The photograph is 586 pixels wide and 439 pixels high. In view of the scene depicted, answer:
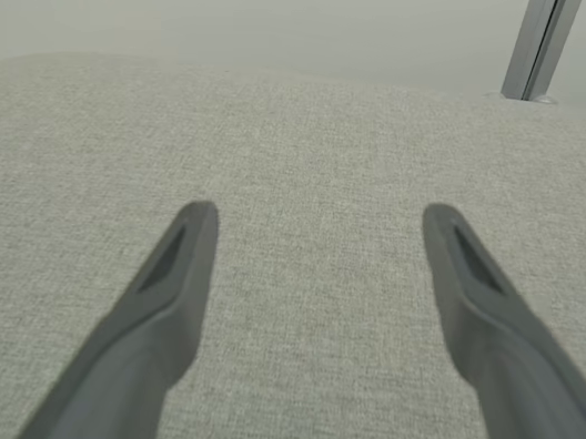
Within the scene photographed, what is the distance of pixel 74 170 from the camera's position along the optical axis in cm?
29.8

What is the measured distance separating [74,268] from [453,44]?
1.905 feet

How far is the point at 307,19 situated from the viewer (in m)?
0.69

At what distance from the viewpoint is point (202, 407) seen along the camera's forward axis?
0.19 m

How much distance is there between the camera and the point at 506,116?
378mm

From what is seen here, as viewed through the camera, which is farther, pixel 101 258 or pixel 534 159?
pixel 534 159

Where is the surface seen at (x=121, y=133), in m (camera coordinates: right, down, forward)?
(-0.102, -0.052, 0.332)

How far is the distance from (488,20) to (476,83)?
0.278 ft

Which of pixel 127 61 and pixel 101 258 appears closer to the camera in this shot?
pixel 101 258

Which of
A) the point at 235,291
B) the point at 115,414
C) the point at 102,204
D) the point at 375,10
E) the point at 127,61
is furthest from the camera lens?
the point at 375,10

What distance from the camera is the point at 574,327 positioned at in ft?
0.71

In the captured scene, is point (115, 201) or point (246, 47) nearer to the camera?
point (115, 201)

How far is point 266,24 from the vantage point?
70.8cm

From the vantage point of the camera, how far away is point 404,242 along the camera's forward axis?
9.99 inches

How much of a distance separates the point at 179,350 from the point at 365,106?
31.5 cm

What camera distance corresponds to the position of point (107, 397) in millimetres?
71

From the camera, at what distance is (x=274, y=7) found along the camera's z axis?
69.3cm

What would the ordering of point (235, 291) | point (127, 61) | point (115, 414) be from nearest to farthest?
1. point (115, 414)
2. point (235, 291)
3. point (127, 61)

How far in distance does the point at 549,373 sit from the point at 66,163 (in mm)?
287

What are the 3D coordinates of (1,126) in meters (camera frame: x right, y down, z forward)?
(-0.177, -0.057, 0.341)

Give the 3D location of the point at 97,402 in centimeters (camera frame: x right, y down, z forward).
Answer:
(-2.4, 2.2, 7.0)

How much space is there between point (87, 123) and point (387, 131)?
18.7 centimetres

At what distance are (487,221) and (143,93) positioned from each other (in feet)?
0.82
